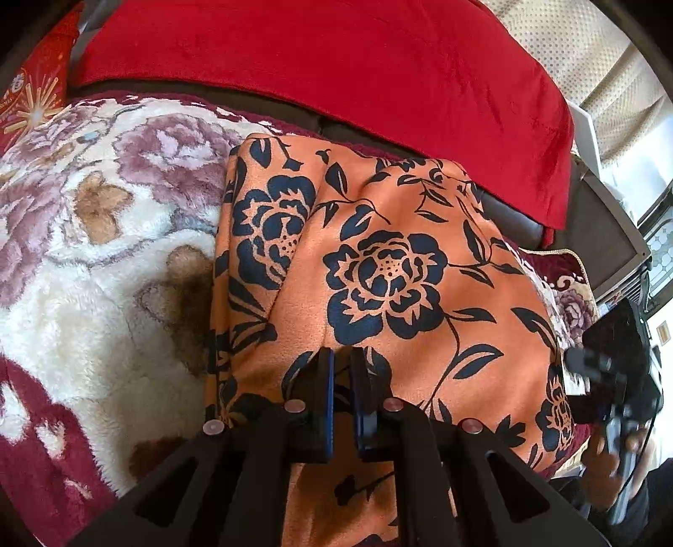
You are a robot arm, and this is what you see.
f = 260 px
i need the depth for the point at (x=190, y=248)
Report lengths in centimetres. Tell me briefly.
In camera coordinates, the point at (x=190, y=248) has a depth of 14.0 centimetres.
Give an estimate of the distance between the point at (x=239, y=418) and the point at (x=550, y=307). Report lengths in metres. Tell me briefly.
The distance separating the point at (x=239, y=418) and the point at (x=550, y=307) is roughly 0.612 metres.
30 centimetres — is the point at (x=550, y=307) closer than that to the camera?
no
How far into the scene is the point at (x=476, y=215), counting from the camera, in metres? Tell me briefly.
The distance from the camera to the point at (x=476, y=215) is 0.189 metres.
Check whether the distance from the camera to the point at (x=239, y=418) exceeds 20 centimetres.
no
